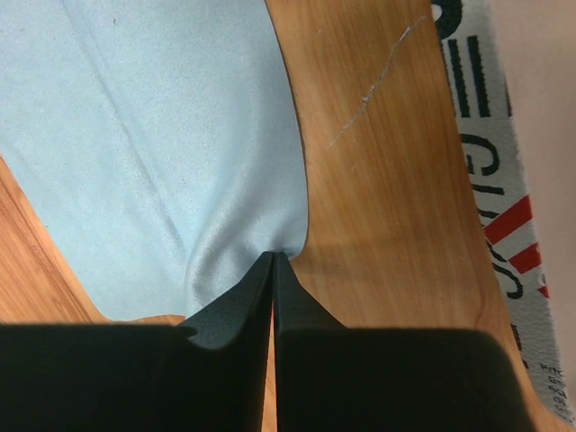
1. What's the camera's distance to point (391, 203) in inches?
5.1
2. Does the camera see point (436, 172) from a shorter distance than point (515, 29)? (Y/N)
N
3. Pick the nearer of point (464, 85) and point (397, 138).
point (464, 85)
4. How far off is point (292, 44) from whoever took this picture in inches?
4.6
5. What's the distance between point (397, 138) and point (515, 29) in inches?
2.4
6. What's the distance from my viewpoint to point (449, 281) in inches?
5.3
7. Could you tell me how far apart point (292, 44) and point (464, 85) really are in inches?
2.5
